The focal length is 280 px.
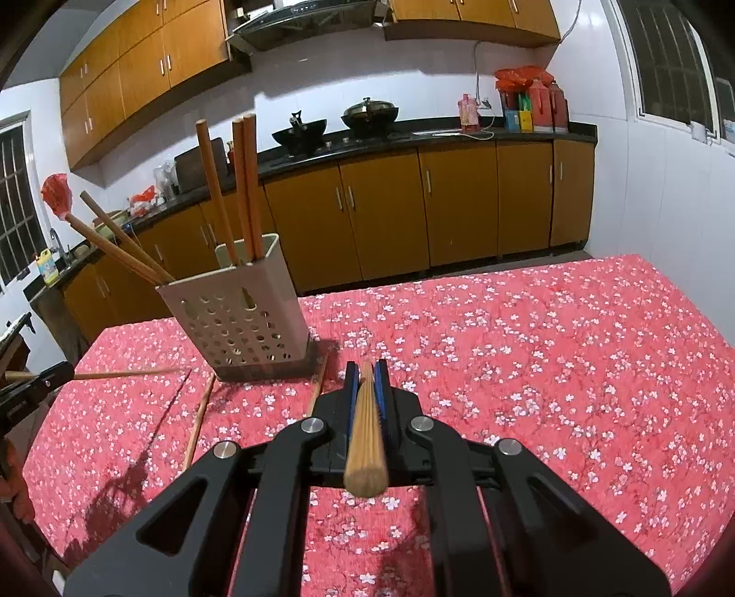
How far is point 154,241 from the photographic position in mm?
1306

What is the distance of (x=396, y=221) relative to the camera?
1374mm

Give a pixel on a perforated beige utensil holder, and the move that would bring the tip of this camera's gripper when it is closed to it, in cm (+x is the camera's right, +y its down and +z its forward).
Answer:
(241,317), offset (-11.9, -1.8, 12.0)

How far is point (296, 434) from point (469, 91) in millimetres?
2090

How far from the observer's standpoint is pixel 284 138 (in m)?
1.298

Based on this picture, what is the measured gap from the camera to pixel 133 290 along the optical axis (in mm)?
1409

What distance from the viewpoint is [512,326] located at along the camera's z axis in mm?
302

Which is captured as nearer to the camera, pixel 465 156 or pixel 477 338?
pixel 477 338

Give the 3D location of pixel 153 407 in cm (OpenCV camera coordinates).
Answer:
(-28.0, 14.3, 27.4)

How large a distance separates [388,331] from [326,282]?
4.073 ft

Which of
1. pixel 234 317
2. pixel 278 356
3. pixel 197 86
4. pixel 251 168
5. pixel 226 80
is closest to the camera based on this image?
pixel 251 168

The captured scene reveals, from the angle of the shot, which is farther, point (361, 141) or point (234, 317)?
point (361, 141)

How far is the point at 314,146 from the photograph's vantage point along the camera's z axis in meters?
1.347

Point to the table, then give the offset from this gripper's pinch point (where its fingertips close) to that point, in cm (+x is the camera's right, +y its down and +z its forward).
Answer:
(551,345), offset (20.3, 1.5, 13.5)

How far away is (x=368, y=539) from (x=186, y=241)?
1630 mm

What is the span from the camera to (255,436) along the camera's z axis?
0.773ft

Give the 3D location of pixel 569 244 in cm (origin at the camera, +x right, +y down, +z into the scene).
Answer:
(134.4, -35.4, 150.9)

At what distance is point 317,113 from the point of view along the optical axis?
59.36 inches

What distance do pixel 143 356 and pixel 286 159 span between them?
1.304 m
